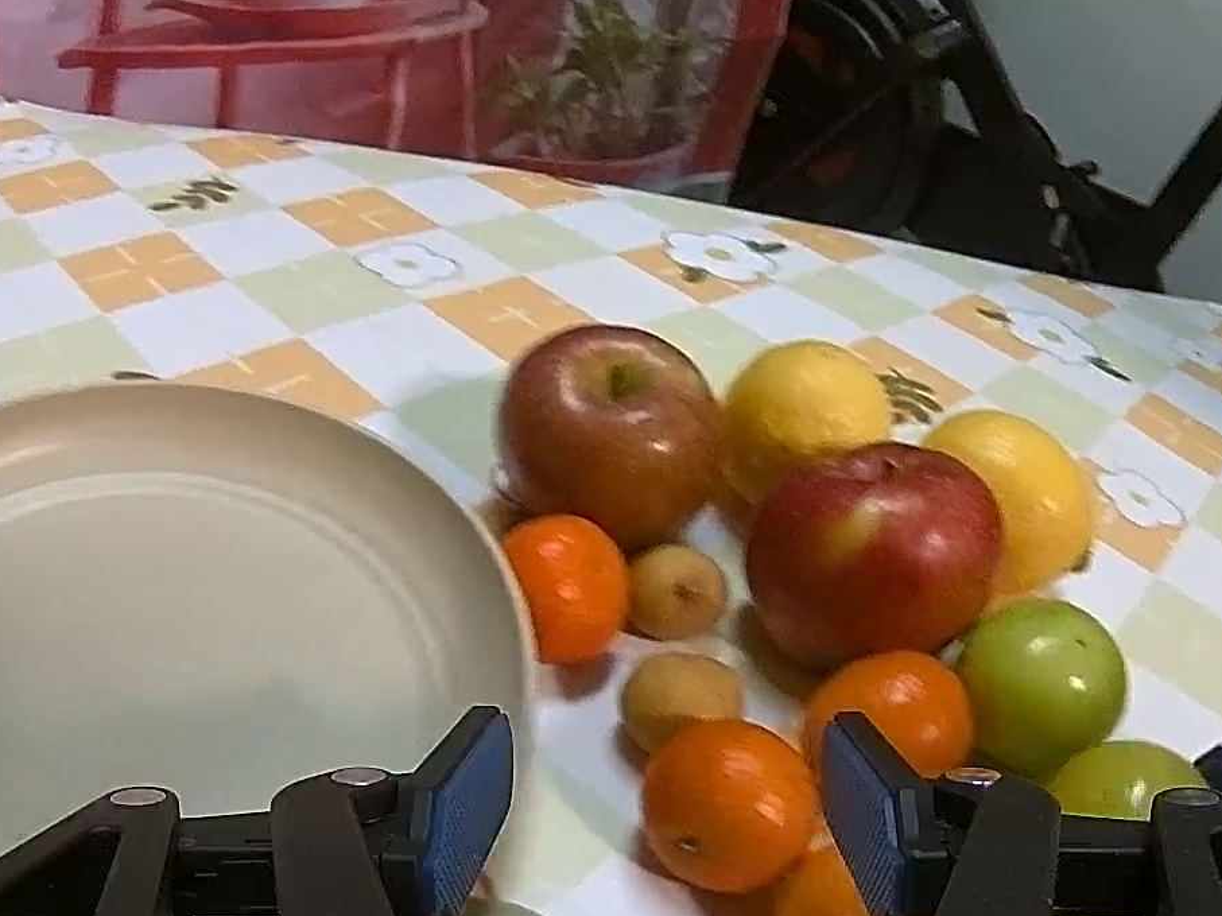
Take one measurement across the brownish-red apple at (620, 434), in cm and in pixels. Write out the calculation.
Physical span ≈ 6.1 cm
Edges: (503, 386), (715, 473)
Span in the image = √((715 - 503)² + (473 - 386)²) = 229 px
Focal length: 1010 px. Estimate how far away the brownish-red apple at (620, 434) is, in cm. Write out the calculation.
Depth = focal length × physical span / span in the image = 1010 × 6.1 / 229 = 26.9 cm
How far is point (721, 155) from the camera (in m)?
1.40
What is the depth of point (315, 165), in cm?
47.8
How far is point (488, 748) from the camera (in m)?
0.13
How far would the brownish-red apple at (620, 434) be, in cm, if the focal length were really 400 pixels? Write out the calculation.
Depth = focal length × physical span / span in the image = 400 × 6.1 / 229 = 10.7 cm
